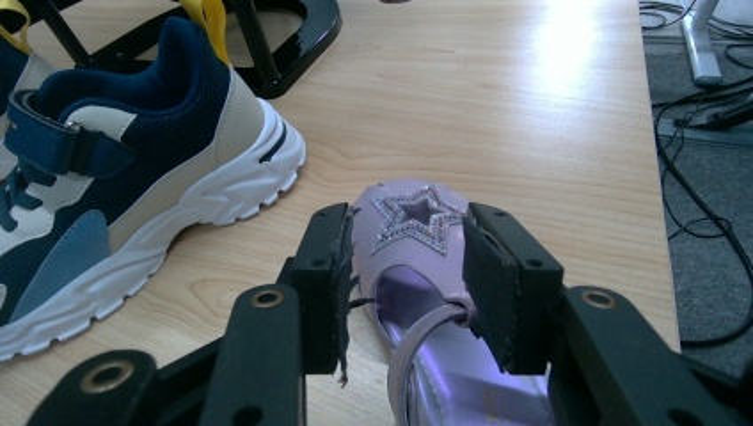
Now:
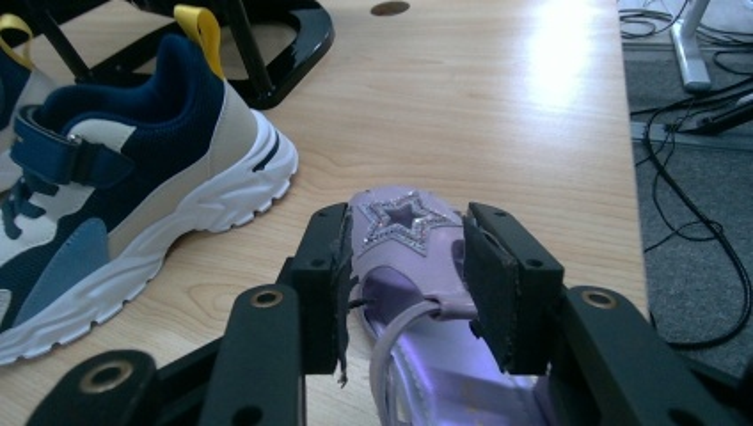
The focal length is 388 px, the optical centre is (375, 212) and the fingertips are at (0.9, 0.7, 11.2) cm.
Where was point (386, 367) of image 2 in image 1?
[407, 377]
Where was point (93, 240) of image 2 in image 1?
[92, 233]
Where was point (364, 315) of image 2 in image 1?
[378, 315]
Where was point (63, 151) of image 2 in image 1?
[60, 139]
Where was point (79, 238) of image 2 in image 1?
[77, 231]
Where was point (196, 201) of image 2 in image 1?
[199, 193]
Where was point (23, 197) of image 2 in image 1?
[19, 188]
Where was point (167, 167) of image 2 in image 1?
[170, 157]
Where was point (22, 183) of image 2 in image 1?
[17, 173]
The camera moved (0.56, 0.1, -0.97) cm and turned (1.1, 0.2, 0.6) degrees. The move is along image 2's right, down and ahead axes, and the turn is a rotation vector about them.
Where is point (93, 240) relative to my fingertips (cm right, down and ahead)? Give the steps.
Same point in image 1: (92, 233)
Lens distortion: small
Corrected for the turn = (92, 233) rotated by (-1.1, -0.2, -0.6) degrees = (90, 244)
Parallax in y = 244 - 240 = 4 px, too small to triangulate
Estimated depth: about 19.9 cm
Right of the camera: about -14.7 cm
Down from the camera: about 1.5 cm
Offset = (right, down, depth) - fingertips = (-14.7, 1.5, 19.9) - (0.9, 0.7, 11.2) = (-15.6, 0.8, 8.7) cm
If I closed now, would that point be between the fingertips? no
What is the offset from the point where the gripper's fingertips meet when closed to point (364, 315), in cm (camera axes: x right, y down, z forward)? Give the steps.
Same point in image 1: (378, 315)
Lens distortion: small, but the point shifts too little to triangulate reliably
Estimated depth: about 17.3 cm
Right of the camera = (x - centre x) * depth / focal length = (364 - 375) * 17.3 / 388 = -0.5 cm
Down from the camera = (y - centre y) * depth / focal length = (315 - 212) * 17.3 / 388 = 4.6 cm
Offset = (right, down, depth) - fingertips = (-0.5, 4.6, 17.3) - (0.9, 0.7, 11.2) = (-1.4, 3.9, 6.1) cm
If I closed now, would that point be between the fingertips? no
